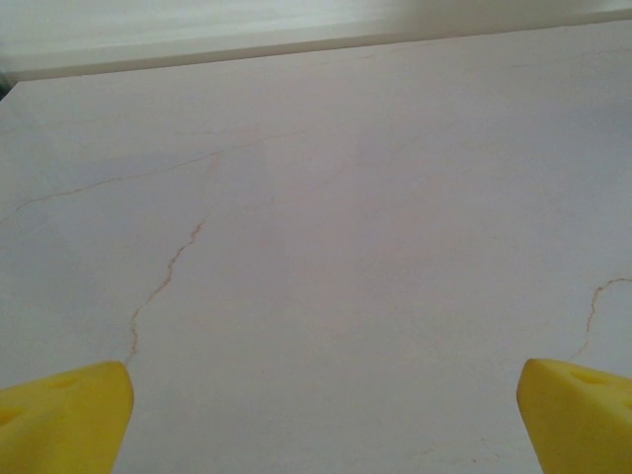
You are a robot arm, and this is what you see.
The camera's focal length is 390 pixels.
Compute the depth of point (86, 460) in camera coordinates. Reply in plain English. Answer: 0.08m from the camera.
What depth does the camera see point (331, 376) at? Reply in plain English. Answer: It's 0.16m away.
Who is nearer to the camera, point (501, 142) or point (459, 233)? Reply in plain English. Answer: Point (459, 233), by the look of it.
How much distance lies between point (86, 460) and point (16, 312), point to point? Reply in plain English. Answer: Straight line: 0.16m.
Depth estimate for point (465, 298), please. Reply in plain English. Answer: The camera is 0.18m from point (465, 298).
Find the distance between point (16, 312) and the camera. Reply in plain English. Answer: The depth is 0.20m.
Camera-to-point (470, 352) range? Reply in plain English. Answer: Roughly 0.17m.
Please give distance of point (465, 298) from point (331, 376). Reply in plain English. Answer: My estimate is 0.07m.
